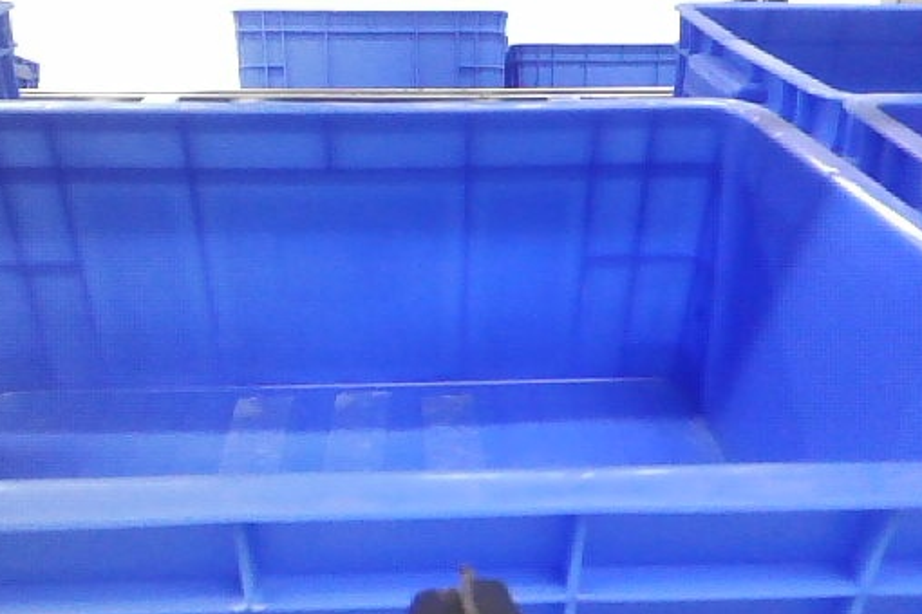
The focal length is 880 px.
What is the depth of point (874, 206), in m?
0.302
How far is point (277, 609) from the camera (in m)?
0.179
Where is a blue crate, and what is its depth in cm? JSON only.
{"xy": [288, 49], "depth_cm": 106.2}
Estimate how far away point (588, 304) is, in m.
0.458
